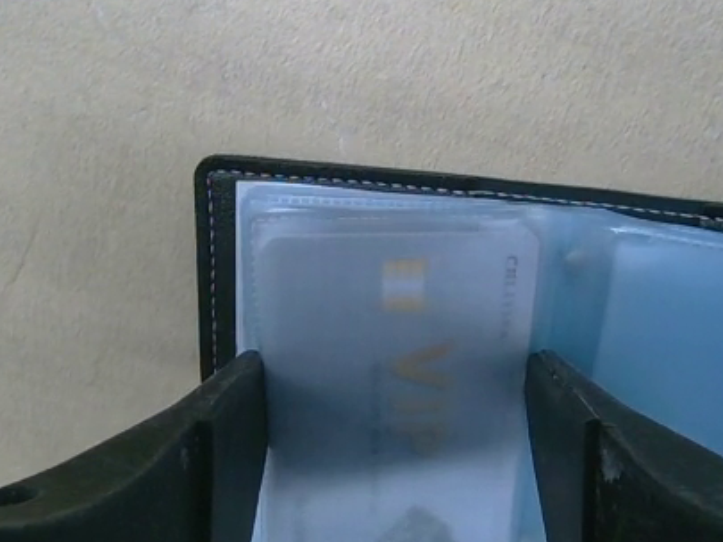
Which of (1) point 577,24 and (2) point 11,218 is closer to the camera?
(1) point 577,24

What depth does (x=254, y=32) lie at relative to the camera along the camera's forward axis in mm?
141

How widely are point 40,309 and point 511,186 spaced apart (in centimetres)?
11.5

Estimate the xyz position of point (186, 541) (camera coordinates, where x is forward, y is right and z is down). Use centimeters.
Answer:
(9.0, -2.2, 3.5)

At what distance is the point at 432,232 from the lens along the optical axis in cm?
13.0

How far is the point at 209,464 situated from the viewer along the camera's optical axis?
10.0cm

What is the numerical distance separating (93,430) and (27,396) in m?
0.019

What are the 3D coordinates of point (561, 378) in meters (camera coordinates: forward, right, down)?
(0.123, 0.036, 0.019)

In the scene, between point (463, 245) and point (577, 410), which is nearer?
point (577, 410)

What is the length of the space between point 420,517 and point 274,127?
0.090m

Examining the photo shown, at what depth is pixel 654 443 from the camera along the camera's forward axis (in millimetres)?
92

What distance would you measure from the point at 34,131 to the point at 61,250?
1.08 inches

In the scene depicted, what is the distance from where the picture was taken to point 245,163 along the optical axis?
5.91 inches

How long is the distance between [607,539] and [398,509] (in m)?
0.069

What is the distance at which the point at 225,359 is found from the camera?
0.538 feet

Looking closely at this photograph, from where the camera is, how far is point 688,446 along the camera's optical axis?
0.090 m

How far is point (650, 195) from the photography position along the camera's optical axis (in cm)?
13.7

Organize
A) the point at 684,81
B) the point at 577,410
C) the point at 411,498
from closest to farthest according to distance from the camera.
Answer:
the point at 577,410 → the point at 684,81 → the point at 411,498

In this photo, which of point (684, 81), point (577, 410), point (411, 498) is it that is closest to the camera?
point (577, 410)

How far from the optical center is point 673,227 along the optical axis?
135 millimetres

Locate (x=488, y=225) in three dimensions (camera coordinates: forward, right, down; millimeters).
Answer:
(132, 24, -9)

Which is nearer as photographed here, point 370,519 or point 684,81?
point 684,81

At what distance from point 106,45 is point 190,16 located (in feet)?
0.064
